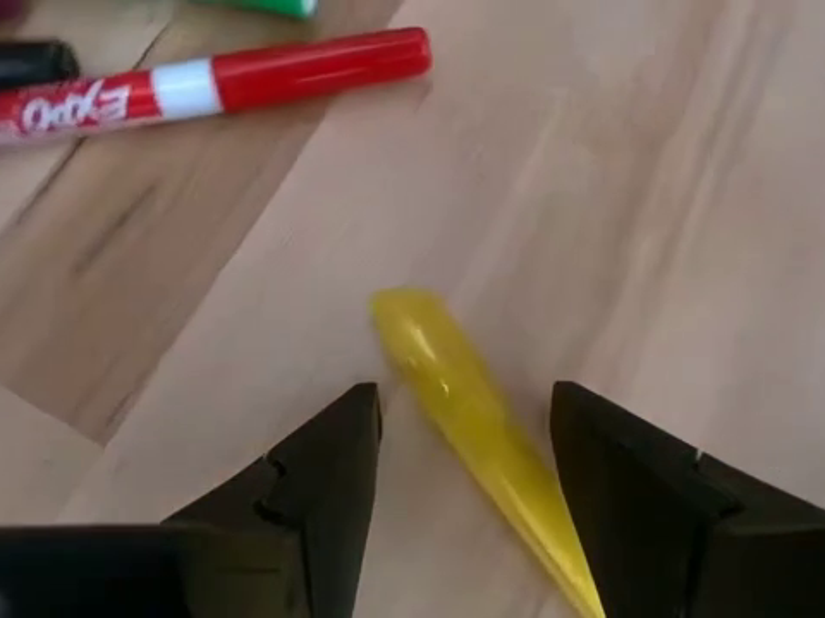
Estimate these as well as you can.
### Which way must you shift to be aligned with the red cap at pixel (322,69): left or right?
left

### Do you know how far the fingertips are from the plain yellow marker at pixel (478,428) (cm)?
0.5cm

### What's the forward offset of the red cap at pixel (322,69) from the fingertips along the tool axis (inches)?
1.3in

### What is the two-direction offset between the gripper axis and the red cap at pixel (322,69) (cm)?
3.1cm to the left; 6.2cm up

